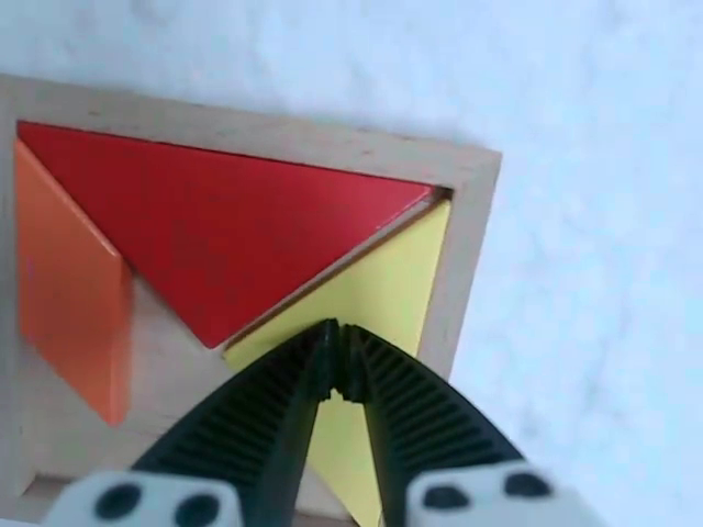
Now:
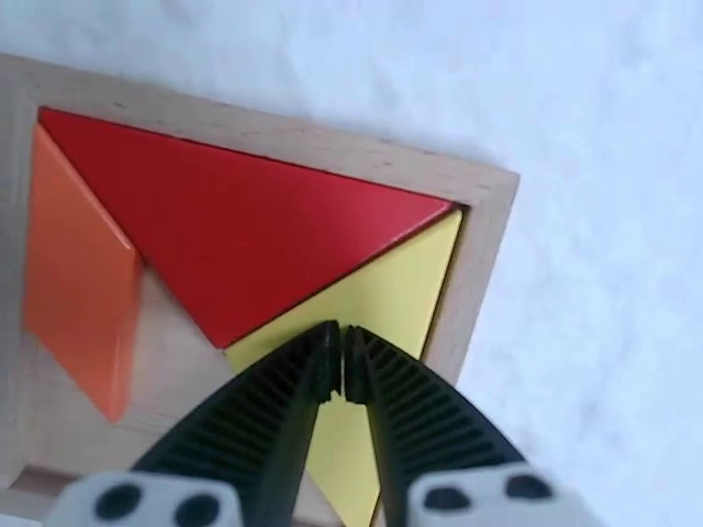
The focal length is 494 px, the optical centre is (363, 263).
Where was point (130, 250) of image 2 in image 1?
[116, 257]
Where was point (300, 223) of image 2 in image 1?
[283, 219]
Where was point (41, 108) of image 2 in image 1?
[19, 121]
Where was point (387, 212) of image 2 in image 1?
[369, 202]
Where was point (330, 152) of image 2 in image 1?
[307, 145]
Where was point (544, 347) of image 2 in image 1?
[540, 329]
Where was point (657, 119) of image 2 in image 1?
[640, 89]
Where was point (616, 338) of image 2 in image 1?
[613, 316]
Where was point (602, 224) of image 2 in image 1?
[591, 201]
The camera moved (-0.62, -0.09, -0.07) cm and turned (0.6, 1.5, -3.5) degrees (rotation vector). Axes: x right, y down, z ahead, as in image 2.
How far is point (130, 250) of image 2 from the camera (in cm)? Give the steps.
Same point in image 1: (116, 257)
Lens distortion: small
With the camera's turn undone = (116, 257) rotated by (-0.6, -1.5, 3.5) degrees = (100, 246)
Disparity in x = 100 - 130 = -30 px
Pixels from centre = 100 - 363 = -263 px
Depth = (focal length * move right - pixels from centre * move ahead) / disparity = (494 * (-0.62) - (-263) * (-0.07)) / (-30) = (-306.28 - 18.41) / (-30) = -324.69 / (-30) = 10.8 cm
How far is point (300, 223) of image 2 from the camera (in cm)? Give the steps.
Same point in image 1: (283, 219)
Lens distortion: small
With the camera's turn undone = (283, 219) rotated by (-0.6, -1.5, 3.5) degrees = (272, 219)
Disparity in x = 272 - 300 = -28 px
Pixels from centre = 272 - 363 = -91 px
Depth = (focal length * move right - pixels from centre * move ahead) / disparity = (494 * (-0.62) - (-91) * (-0.07)) / (-28) = (-306.28 - 6.37) / (-28) = -312.65 / (-28) = 11.2 cm
